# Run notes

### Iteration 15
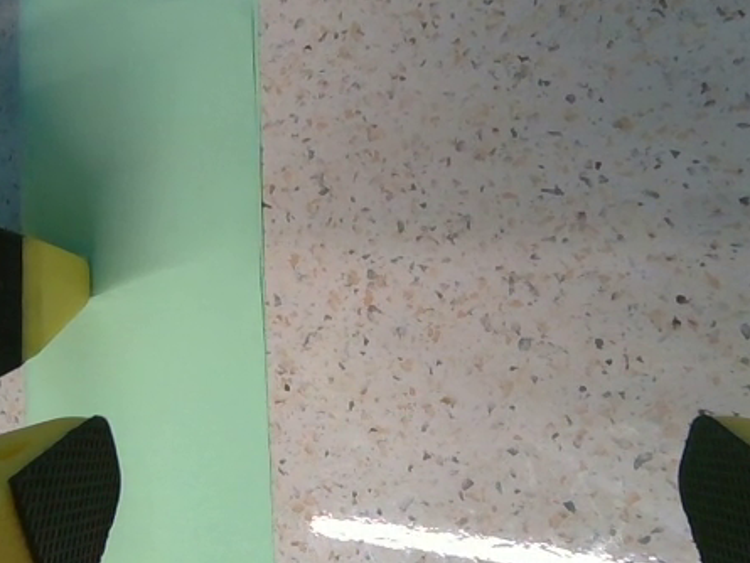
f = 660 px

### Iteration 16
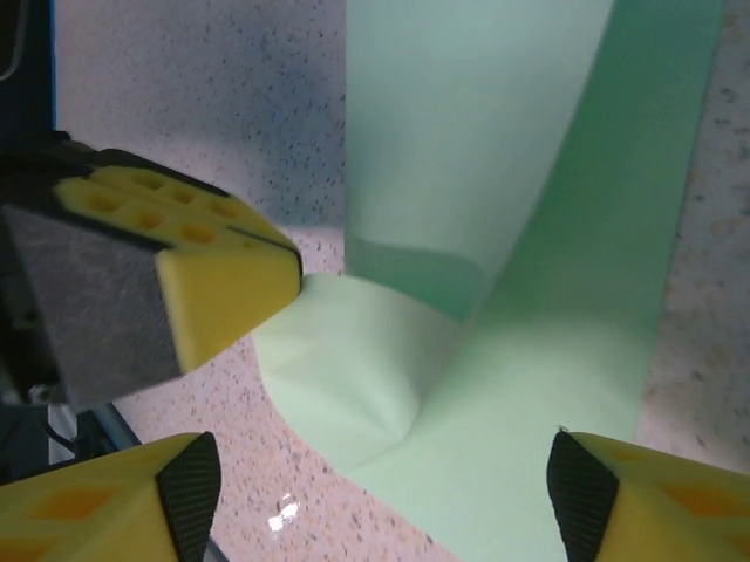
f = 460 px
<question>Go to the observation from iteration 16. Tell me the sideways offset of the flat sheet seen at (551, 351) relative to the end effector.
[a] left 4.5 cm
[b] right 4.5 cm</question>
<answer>b</answer>
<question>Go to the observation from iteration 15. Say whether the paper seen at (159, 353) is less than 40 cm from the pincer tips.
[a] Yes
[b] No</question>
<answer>a</answer>
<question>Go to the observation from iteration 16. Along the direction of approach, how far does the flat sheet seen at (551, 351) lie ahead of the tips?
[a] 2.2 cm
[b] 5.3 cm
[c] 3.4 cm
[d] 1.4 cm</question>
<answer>c</answer>
